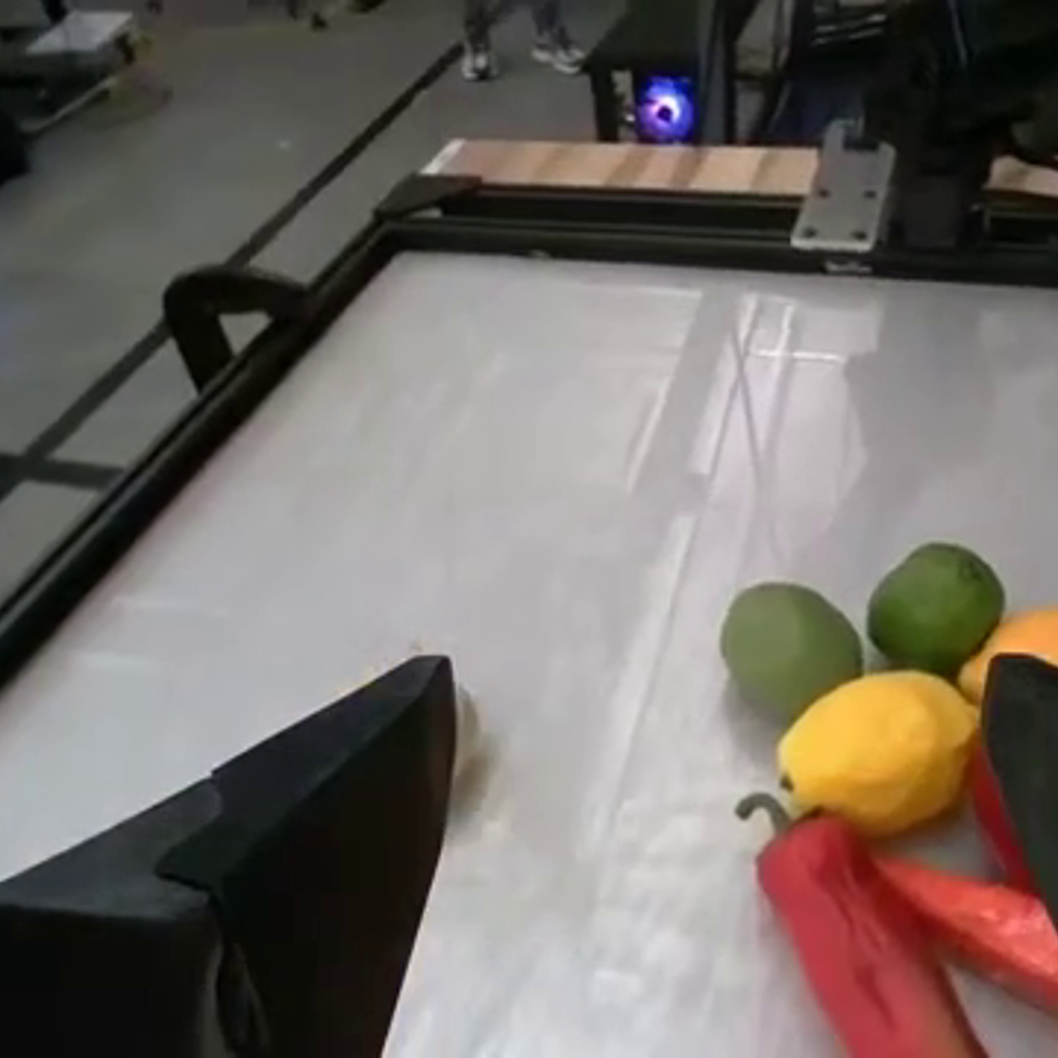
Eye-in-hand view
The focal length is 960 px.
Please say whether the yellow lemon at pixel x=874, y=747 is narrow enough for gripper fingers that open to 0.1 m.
Yep.

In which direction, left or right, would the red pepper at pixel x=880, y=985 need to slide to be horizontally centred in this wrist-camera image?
Left.

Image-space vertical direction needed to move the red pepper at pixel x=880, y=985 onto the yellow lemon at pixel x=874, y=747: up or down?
Up.

